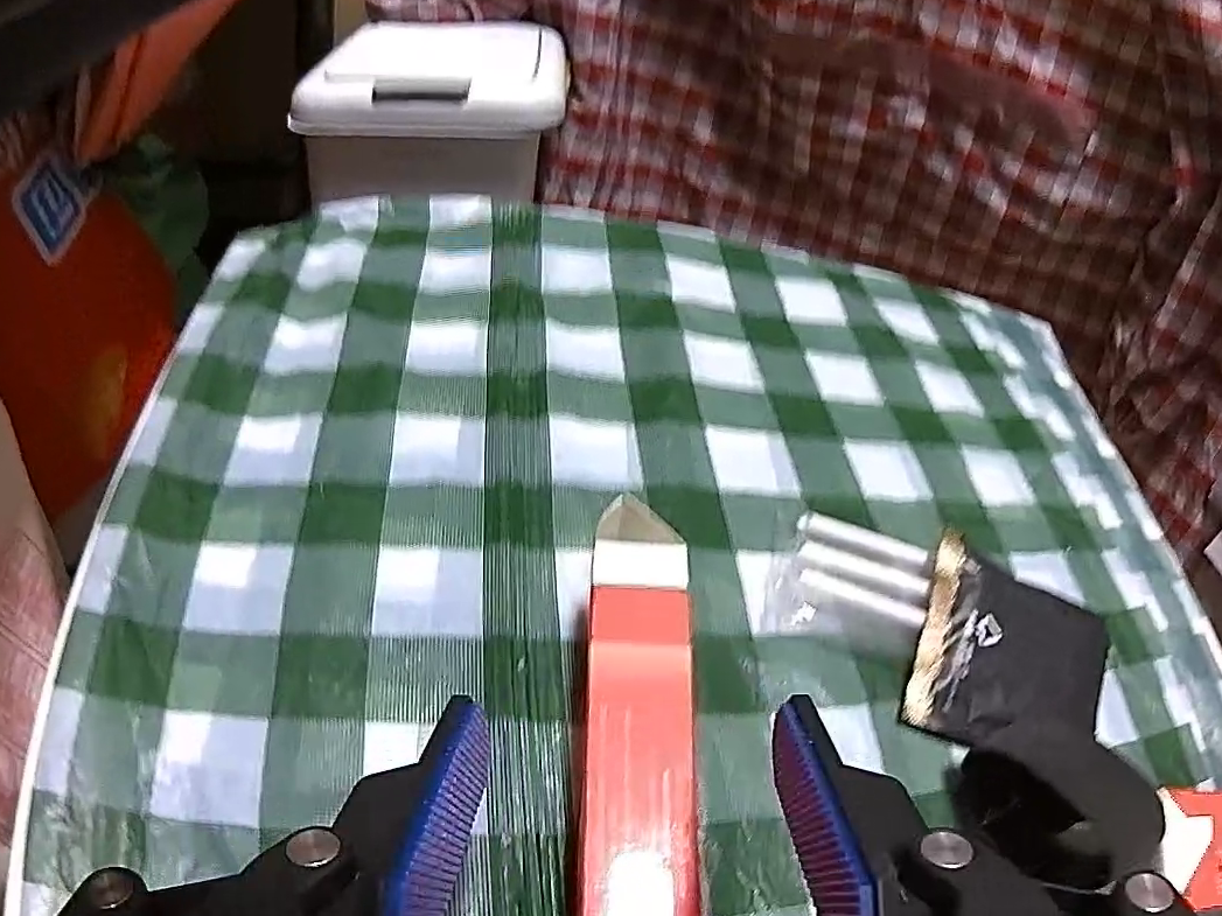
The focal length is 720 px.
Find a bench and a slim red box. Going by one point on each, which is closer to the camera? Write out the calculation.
Bench: pixel (398, 425), depth: about 24.4 cm
Slim red box: pixel (637, 763), depth: about 15.3 cm
Depths: 15.3 < 24.4
Closer to the camera: slim red box
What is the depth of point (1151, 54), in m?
0.361
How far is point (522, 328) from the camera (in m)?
0.290
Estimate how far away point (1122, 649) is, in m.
0.244
